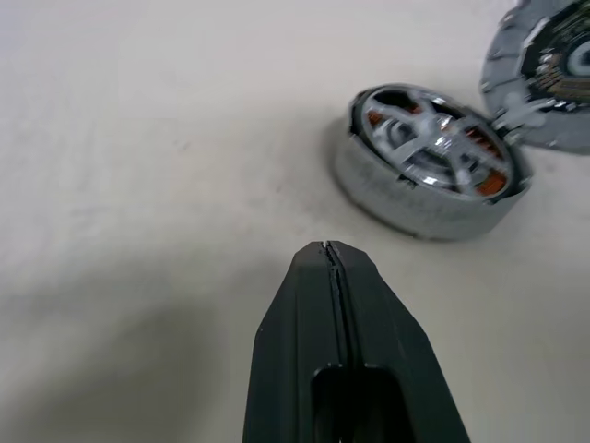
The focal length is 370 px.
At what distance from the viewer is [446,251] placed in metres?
0.167

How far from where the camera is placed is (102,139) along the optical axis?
0.178 meters

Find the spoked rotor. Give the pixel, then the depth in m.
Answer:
(426, 142), 0.175 m

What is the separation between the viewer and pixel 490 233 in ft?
0.590

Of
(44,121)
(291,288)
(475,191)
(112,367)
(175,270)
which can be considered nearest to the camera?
(291,288)

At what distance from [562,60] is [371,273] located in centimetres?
16.3

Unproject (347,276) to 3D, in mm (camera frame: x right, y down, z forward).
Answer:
(11, 11, 73)

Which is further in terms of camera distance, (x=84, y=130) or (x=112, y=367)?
(x=84, y=130)

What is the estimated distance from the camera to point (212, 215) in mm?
158

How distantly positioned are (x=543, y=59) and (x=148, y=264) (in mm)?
200

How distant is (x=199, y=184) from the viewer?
16.9cm

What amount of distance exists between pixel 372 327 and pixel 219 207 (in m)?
0.112

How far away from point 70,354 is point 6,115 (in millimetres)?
139

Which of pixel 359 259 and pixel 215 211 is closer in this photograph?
pixel 359 259

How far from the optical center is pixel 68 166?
0.163 metres

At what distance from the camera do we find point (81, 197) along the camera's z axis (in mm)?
153

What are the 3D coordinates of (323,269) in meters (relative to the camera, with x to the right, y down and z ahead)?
(0.006, 0.010, 0.076)

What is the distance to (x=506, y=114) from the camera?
0.612 feet
